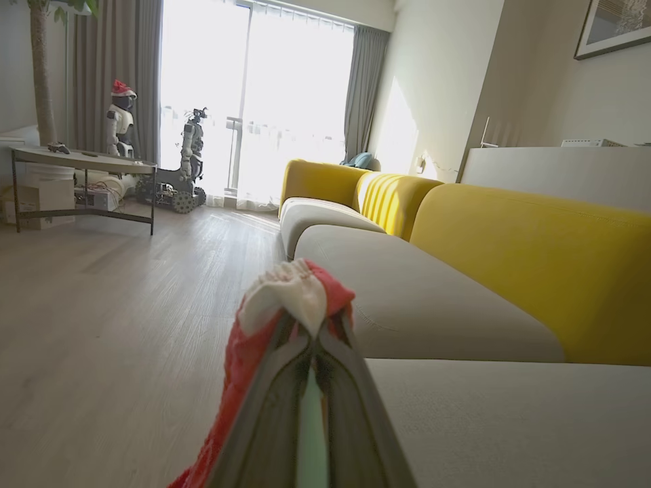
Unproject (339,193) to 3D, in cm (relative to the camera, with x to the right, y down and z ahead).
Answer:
(12.6, -46.1, 315.7)

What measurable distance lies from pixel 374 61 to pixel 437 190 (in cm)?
295.9

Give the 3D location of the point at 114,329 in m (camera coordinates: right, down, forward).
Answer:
(-0.746, 0.302, 1.171)

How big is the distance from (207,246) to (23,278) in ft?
3.540

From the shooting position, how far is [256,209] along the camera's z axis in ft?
13.581

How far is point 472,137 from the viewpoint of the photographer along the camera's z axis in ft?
7.243

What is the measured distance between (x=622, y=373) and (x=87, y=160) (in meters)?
2.542

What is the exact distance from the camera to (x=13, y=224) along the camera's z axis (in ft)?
6.766

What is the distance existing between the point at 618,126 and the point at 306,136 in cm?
311.9

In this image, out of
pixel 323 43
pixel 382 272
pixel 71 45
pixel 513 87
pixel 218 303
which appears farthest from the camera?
pixel 323 43

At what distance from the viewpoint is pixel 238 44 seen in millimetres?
3809

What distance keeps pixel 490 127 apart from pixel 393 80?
6.330 ft

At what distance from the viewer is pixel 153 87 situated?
138.81 inches

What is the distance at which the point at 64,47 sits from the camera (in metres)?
3.170

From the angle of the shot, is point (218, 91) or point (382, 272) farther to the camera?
point (218, 91)

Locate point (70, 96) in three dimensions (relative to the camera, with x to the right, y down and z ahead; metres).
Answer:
(-2.618, -1.514, 3.344)

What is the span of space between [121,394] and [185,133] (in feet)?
9.608

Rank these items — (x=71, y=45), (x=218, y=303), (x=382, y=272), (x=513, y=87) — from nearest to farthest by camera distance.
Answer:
(x=382, y=272)
(x=218, y=303)
(x=513, y=87)
(x=71, y=45)

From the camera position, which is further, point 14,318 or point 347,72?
point 347,72

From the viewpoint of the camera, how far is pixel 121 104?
317.3 cm

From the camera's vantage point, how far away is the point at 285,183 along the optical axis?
3.149m

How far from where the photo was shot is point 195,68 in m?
3.751

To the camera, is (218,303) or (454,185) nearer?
(218,303)
